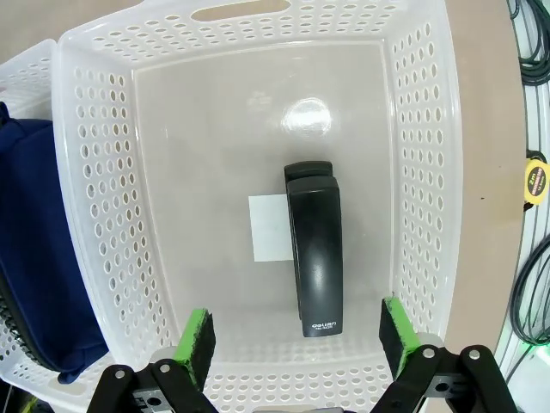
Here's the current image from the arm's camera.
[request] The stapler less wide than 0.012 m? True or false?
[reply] false
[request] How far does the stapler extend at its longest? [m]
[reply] 0.119 m.
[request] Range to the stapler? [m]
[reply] I'd estimate 0.184 m.
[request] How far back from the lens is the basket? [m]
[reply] About 0.182 m from the camera.
